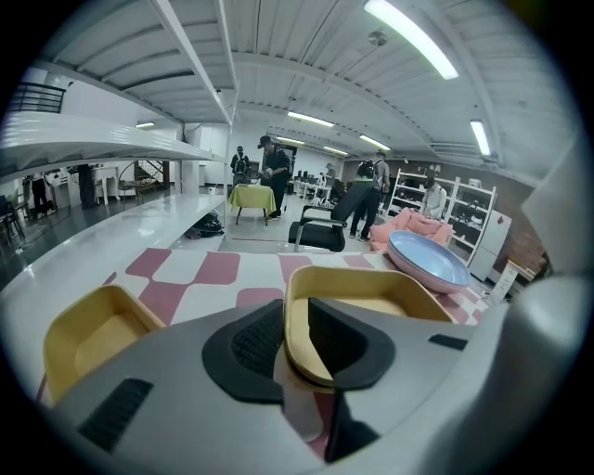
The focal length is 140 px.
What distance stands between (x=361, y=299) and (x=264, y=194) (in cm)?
225.9

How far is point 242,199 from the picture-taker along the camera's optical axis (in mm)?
2136

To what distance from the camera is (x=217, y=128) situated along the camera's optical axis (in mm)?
3698

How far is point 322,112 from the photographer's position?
312.1 cm

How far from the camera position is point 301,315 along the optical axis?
5.03 inches

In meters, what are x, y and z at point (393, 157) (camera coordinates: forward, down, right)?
(4.224, -2.801, 3.680)

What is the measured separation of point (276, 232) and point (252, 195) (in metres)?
0.713

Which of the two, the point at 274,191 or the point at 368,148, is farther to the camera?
the point at 368,148

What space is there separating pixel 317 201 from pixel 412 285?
4642 millimetres

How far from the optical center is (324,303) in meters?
0.093

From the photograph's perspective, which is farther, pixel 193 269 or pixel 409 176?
pixel 409 176

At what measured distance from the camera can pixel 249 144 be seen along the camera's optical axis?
4308 mm

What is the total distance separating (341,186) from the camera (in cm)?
528.5

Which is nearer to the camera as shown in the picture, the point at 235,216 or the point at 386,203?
the point at 235,216

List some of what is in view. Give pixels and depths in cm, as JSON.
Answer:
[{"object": "nested containers", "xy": [391, 295], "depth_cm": 15.2}]

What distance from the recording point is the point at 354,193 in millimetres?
1177

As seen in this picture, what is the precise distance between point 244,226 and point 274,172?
1.109m

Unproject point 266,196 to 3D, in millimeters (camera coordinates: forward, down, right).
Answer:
(2244, -592, -458)
